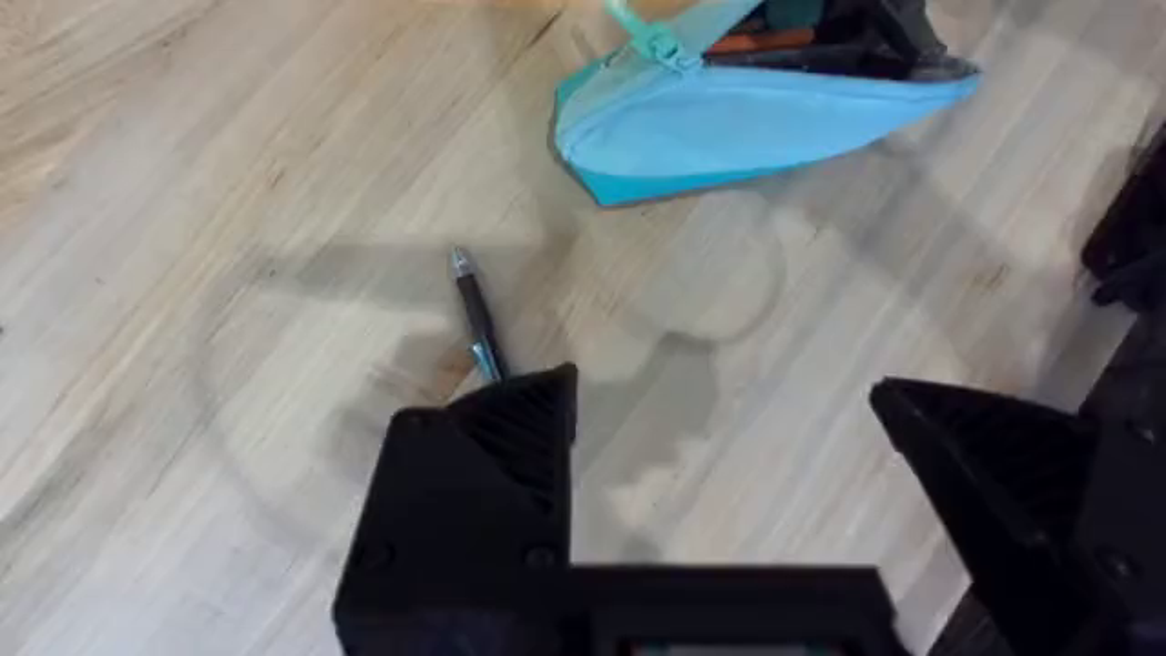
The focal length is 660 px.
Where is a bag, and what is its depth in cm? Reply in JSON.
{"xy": [702, 110], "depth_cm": 33.3}
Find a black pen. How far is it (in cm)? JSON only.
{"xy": [483, 339], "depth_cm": 37.5}
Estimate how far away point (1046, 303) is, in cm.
47.1
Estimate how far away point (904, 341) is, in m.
0.445
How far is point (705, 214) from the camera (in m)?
0.413
